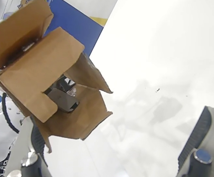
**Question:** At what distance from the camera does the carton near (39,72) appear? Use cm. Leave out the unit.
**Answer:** 15.0

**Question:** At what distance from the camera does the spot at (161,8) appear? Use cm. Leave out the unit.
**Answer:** 48.2

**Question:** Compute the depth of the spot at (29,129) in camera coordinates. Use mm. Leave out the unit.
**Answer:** 105

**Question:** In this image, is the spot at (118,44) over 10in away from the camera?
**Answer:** yes

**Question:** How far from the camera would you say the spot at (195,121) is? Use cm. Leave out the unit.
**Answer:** 28.7

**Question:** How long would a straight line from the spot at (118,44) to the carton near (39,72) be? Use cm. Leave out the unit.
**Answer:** 48.5

